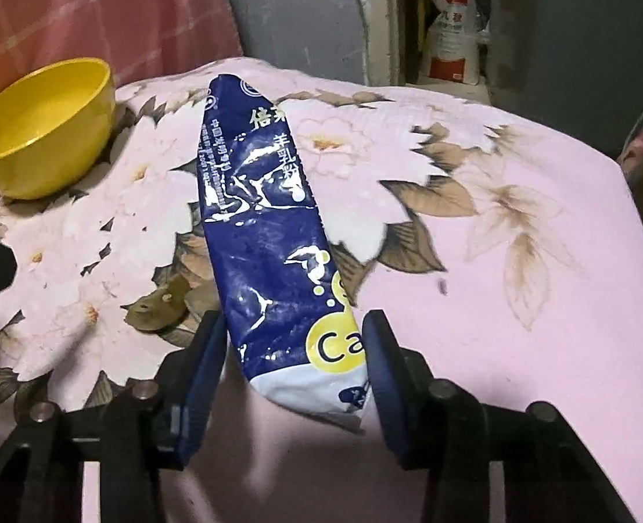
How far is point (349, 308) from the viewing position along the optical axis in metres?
0.12

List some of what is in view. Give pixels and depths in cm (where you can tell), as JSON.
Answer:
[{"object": "yellow bowl", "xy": [42, 131]}, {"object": "pink floral cloth", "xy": [500, 271], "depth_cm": 12.3}]

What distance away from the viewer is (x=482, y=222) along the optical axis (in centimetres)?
13.4

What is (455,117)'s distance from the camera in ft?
0.61

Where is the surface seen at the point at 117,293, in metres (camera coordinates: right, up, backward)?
(-0.101, -0.018, -0.156)

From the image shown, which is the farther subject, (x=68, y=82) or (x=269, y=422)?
(x=68, y=82)

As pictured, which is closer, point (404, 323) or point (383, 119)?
point (404, 323)

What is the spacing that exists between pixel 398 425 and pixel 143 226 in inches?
6.50

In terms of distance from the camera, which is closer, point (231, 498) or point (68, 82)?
point (231, 498)

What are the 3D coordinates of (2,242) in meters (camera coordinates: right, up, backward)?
(-0.225, 0.008, -0.177)

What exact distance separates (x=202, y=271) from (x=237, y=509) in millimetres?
104

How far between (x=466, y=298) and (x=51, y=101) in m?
0.35

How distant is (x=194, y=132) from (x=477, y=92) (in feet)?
4.46

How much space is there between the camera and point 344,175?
0.16m

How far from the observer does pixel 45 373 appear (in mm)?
121

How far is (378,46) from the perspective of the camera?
511mm

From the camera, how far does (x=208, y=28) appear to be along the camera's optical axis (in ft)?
1.34

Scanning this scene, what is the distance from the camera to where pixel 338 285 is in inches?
4.92
